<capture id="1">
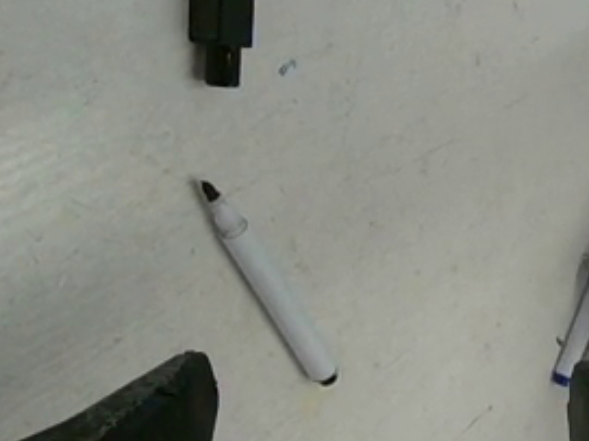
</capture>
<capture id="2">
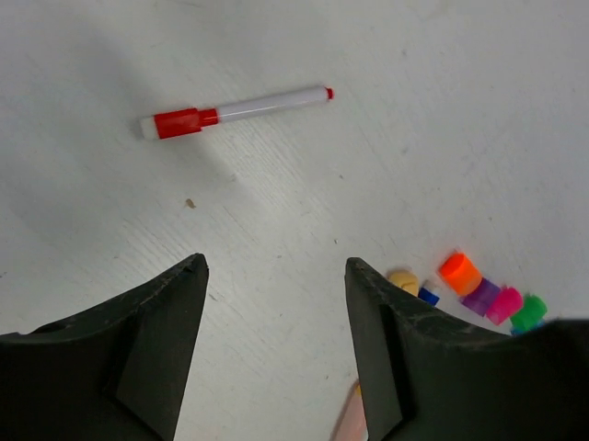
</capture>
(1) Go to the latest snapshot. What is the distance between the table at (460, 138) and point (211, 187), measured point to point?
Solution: Approx. 18.9 cm.
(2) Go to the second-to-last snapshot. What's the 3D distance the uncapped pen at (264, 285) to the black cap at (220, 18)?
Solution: Approx. 7.9 cm.
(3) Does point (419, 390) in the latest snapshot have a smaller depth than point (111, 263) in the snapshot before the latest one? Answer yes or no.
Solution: Yes.
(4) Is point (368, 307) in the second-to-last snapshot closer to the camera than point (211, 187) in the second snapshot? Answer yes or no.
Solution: No.
